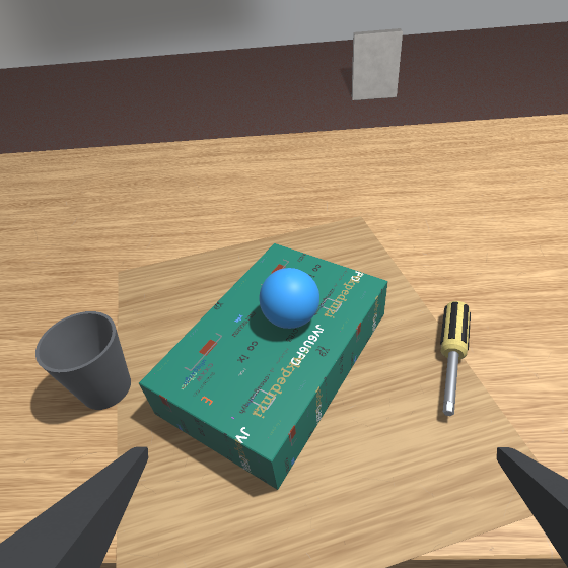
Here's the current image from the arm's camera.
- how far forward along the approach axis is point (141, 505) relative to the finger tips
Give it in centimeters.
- 20 cm
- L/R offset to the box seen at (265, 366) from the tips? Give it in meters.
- 0.03 m to the left
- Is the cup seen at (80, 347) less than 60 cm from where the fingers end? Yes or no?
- yes
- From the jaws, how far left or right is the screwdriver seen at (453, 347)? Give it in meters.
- 0.15 m to the right
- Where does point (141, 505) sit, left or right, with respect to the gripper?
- left
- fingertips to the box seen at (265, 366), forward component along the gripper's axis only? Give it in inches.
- 10 in
